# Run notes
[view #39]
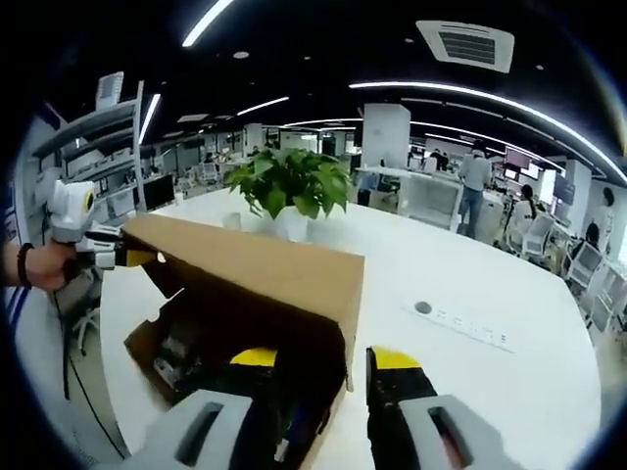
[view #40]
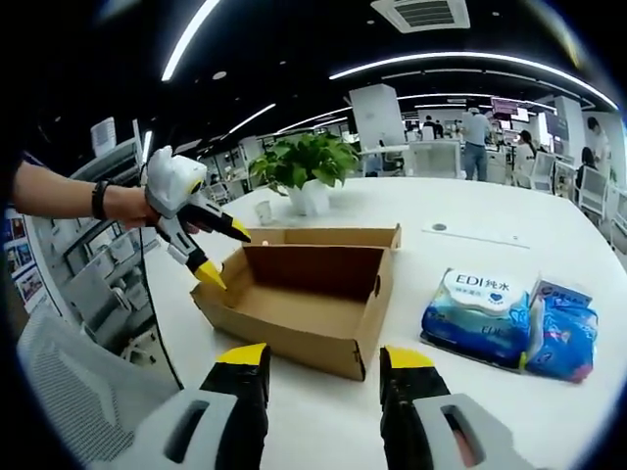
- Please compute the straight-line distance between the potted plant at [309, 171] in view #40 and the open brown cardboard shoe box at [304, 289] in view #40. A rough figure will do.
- About 0.4 m apart.
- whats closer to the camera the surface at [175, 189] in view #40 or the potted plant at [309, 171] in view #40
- The surface at [175, 189] in view #40 is closest.
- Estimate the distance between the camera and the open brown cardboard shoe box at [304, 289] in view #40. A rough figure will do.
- Around 0.4 m.
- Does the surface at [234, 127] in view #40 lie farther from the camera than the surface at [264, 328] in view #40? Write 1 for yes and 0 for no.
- 1
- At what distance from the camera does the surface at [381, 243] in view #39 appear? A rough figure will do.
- Around 0.7 m.
